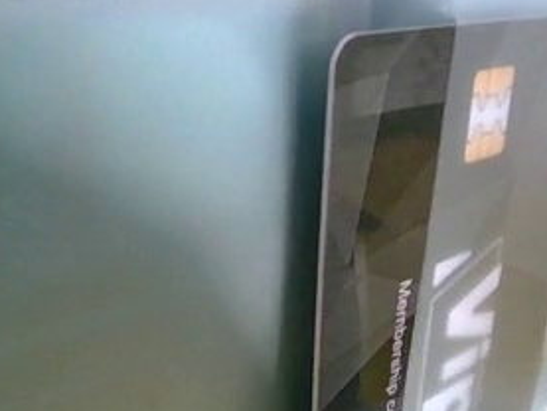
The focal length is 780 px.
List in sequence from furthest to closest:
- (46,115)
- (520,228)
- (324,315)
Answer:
(520,228)
(324,315)
(46,115)

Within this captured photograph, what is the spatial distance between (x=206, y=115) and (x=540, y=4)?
4.7cm

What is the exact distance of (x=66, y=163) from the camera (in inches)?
2.46

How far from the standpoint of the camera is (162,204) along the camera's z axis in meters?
0.069

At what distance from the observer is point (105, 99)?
2.50 inches

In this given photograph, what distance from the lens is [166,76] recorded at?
0.218ft

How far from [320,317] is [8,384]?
32 mm

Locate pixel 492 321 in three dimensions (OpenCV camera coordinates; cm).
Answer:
(3.0, 1.6, 10.5)

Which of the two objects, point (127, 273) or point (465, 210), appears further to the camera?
point (465, 210)

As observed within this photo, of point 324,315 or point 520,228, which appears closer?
point 324,315

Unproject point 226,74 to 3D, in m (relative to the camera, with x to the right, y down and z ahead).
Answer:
(-0.004, -0.012, 0.070)

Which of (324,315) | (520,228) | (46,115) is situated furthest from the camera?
(520,228)

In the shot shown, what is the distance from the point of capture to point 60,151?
2.44 inches

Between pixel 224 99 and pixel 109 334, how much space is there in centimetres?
2.3

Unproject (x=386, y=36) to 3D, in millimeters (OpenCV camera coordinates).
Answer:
(11, -16, 75)

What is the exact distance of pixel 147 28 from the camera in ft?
0.211

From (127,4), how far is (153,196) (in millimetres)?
16

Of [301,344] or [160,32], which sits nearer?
[160,32]

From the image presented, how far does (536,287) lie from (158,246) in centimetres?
6.4

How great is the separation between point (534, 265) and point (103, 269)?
2.60 inches

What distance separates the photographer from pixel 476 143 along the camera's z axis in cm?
9.0

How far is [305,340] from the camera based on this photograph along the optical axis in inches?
3.43

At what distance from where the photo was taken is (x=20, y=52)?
0.058 m
